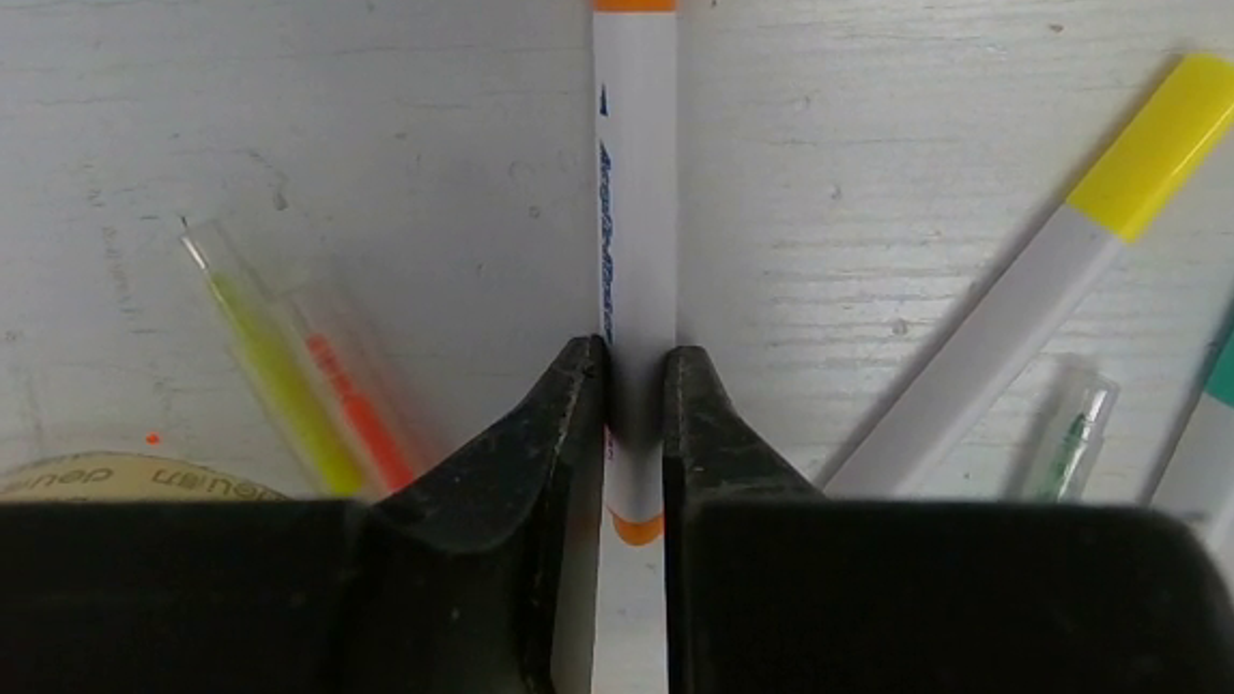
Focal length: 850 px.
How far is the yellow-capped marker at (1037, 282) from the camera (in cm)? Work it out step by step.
Physical span ≈ 1.2 cm
Endpoints: (1011, 260), (1069, 310)
Apparent span = √((1069 - 1011)² + (310 - 260)²) = 77 px
Depth = focal length × physical span / apparent span = 850 × 1.2 / 77 = 13.2 cm
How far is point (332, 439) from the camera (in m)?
0.152
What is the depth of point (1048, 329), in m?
0.140
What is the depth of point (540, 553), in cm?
7.7
